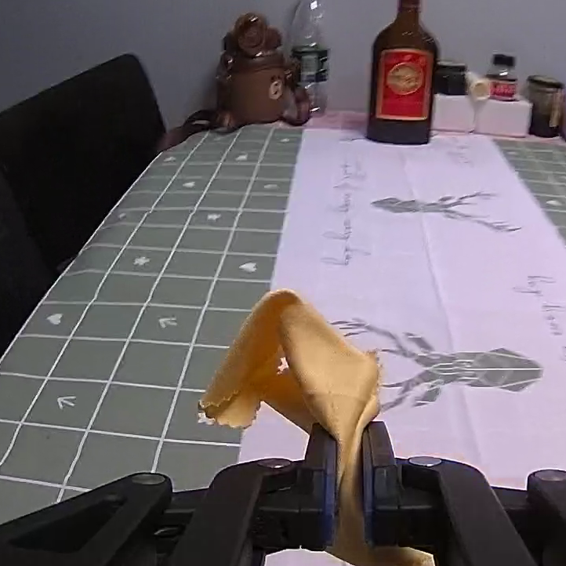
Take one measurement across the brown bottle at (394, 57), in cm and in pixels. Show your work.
Actual size ≈ 9.1 cm
Edges: (372, 56), (437, 61)
Size in the image = √((437 - 372)² + (61 - 56)²) = 65 px
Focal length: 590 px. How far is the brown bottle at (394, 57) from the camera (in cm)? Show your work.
Depth = focal length × actual size / size in the image = 590 × 9.1 / 65 = 82.6 cm
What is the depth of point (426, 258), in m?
0.543
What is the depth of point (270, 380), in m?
0.158
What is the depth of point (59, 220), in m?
0.520
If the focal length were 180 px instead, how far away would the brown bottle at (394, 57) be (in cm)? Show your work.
Depth = focal length × actual size / size in the image = 180 × 9.1 / 65 = 25.2 cm
